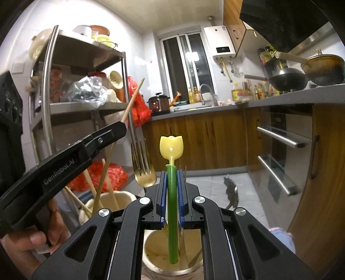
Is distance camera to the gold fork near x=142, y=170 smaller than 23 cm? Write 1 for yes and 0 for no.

1

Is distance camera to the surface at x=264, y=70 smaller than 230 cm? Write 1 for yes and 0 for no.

1

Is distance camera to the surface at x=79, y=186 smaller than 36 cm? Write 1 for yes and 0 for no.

0

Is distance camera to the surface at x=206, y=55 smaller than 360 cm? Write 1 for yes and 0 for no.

1

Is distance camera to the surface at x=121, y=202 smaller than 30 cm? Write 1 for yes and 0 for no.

1

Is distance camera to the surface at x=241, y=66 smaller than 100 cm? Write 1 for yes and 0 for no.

0

